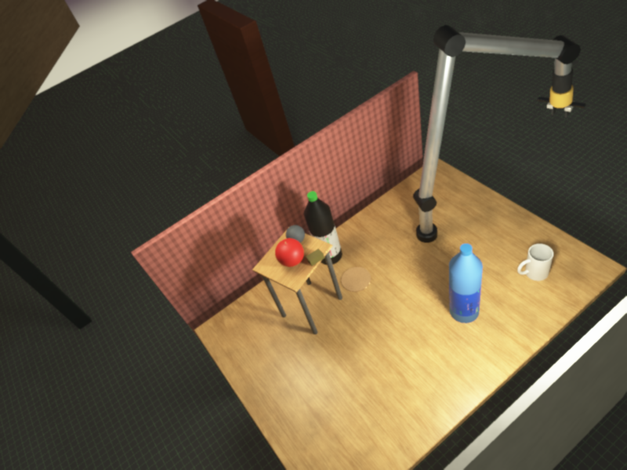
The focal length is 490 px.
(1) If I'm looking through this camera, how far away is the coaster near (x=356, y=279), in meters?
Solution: 1.7 m
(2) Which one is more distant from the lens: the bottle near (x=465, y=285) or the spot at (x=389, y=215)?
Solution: the spot at (x=389, y=215)
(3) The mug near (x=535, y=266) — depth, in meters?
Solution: 1.5 m
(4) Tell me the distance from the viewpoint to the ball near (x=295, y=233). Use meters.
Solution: 1.4 m
